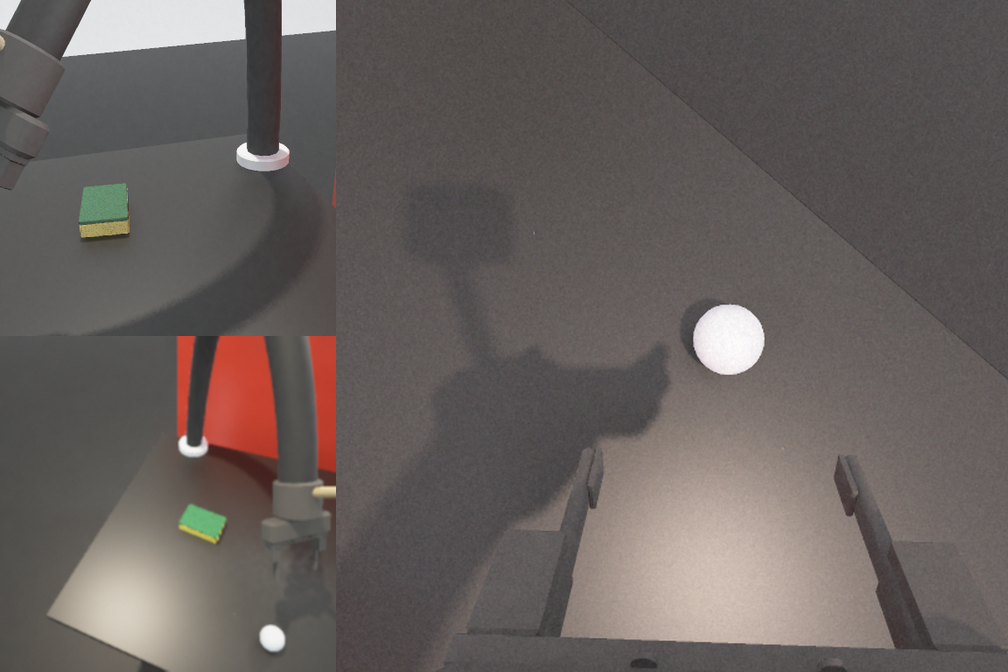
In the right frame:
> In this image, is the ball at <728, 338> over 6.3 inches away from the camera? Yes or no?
yes
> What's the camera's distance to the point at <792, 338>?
12.9 inches
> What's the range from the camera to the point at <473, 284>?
12.0 inches
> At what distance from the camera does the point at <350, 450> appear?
11.0 inches
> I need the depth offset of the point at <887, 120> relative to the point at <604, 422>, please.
34.4 inches
